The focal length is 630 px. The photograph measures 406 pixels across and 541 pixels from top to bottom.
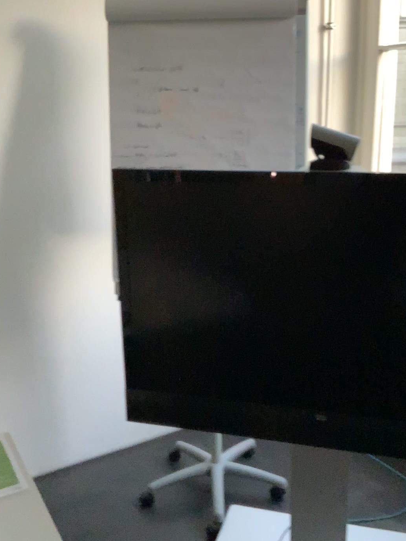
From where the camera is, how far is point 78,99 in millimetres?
2554

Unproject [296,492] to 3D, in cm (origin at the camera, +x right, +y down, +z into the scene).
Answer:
(30, 72, 203)

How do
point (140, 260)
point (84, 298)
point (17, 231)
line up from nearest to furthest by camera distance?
1. point (140, 260)
2. point (17, 231)
3. point (84, 298)

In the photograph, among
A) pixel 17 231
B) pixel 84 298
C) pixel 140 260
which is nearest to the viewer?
pixel 140 260

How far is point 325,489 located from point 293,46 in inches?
59.6

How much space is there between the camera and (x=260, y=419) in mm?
1952

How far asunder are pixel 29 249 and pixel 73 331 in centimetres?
42

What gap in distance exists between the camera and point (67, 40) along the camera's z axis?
2.47 meters

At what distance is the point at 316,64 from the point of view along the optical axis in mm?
3047

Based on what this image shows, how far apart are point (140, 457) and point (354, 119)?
1955 millimetres

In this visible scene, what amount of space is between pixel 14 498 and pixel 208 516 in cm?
123

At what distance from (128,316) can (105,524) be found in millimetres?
953

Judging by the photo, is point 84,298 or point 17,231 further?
point 84,298

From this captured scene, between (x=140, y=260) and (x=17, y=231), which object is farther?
(x=17, y=231)

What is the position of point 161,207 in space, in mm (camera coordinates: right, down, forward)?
(-125, -187, 1888)

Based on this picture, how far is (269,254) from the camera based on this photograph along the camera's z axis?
5.99 ft

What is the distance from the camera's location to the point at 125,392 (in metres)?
2.11

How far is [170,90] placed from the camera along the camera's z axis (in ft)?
7.56

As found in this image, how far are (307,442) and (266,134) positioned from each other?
109 centimetres

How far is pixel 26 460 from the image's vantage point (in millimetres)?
2802

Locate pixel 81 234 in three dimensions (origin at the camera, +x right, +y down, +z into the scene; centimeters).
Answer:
(-52, -15, 270)

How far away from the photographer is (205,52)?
2.28 metres
